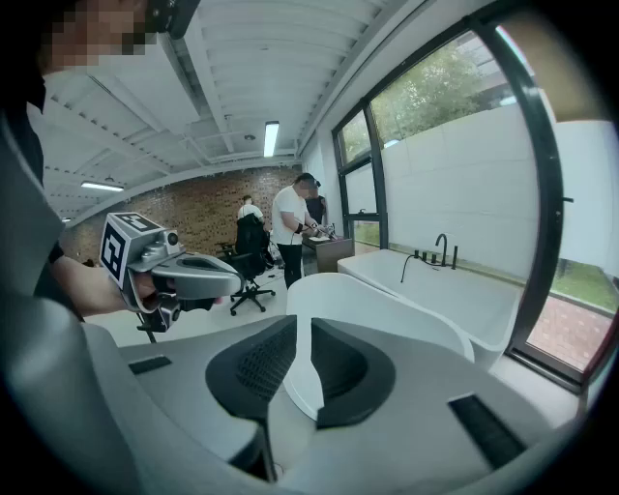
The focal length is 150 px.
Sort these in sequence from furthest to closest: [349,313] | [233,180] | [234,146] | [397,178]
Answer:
[233,180] > [234,146] > [397,178] > [349,313]

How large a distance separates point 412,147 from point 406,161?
165 millimetres

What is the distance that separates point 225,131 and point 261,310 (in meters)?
2.940

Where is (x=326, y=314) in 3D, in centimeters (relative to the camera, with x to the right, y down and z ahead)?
(18.5, 61.7, 123.9)

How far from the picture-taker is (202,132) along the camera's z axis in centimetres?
185.3

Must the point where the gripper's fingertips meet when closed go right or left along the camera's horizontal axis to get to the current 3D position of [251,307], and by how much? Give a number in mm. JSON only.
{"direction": "left", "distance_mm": 734}

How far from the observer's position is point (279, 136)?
269.5 centimetres

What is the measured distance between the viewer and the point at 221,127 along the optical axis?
5.807 feet

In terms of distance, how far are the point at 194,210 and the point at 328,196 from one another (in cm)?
338.0

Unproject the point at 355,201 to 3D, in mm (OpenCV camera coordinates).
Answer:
(796, -723, 2221)

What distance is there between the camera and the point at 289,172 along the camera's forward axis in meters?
3.595

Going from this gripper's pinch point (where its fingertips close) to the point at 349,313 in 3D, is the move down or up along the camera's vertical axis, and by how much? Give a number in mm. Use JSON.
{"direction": "down", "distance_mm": 506}

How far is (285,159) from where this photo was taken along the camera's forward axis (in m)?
3.398

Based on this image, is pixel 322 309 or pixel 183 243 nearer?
pixel 322 309

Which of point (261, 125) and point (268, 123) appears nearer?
point (268, 123)

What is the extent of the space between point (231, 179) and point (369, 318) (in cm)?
401.9

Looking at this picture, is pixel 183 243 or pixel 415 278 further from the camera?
pixel 183 243

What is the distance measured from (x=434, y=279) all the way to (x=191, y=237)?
15.714 ft

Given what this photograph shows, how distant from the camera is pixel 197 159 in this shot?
8.346 feet

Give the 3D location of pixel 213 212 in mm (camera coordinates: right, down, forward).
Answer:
(-2386, -885, 3346)

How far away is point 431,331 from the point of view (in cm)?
46.0

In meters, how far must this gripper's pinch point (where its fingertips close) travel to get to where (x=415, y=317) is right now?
0.764

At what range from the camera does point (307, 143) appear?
9.475 ft

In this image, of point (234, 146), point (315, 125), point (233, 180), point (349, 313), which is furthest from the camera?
point (233, 180)

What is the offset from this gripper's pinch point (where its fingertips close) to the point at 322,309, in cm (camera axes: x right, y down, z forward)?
(15.7, 51.8, 113.9)

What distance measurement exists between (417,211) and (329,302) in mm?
1279

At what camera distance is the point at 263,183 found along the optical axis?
11.479ft
